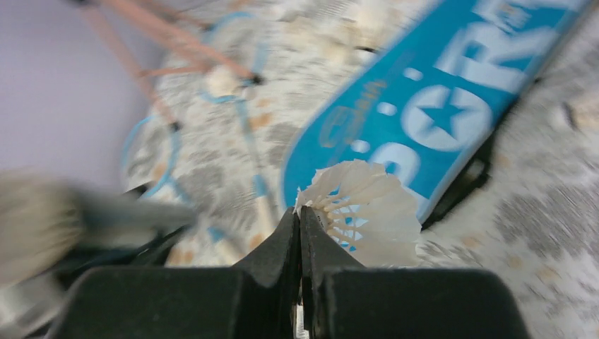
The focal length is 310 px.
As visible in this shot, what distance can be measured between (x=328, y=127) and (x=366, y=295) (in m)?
0.467

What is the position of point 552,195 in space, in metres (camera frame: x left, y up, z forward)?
(-0.275, -0.024, 0.332)

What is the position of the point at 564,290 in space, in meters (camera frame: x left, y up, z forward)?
(-0.267, -0.120, 0.308)

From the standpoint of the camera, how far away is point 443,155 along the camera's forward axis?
38.1 cm

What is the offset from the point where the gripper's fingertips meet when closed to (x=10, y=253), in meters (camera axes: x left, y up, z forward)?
(0.167, -0.028, 0.024)

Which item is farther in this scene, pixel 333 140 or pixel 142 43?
pixel 142 43

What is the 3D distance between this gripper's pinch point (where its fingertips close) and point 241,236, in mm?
421

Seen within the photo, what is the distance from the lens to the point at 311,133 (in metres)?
0.502

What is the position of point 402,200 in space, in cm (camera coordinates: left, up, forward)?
(-5.8, -1.6, 17.6)

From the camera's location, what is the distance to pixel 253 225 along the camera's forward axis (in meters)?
0.538

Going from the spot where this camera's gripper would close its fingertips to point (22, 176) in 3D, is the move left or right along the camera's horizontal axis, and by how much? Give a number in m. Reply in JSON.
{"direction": "left", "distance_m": 0.168}

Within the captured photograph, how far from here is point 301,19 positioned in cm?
61.1

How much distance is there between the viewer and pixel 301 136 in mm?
512

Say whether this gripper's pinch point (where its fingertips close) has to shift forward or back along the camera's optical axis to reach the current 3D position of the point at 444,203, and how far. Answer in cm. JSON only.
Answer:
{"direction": "forward", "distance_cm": 21.7}

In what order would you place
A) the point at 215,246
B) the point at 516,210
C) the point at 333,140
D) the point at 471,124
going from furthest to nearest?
the point at 215,246
the point at 333,140
the point at 471,124
the point at 516,210

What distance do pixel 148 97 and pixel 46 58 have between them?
9.03 inches

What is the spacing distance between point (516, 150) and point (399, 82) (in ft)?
0.581

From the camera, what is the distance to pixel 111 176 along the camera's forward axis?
84.3cm

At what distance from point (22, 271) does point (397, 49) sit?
1.596ft

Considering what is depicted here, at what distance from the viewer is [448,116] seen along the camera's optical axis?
0.397 m

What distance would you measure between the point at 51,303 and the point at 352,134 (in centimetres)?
40.1

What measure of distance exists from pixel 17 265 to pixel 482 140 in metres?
0.432

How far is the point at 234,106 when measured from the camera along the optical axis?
0.649m

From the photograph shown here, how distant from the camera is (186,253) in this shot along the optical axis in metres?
0.609

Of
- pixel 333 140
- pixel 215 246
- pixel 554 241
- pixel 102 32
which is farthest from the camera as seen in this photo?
pixel 102 32

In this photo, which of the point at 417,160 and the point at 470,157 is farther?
the point at 417,160

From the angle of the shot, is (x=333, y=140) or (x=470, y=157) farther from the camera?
(x=333, y=140)
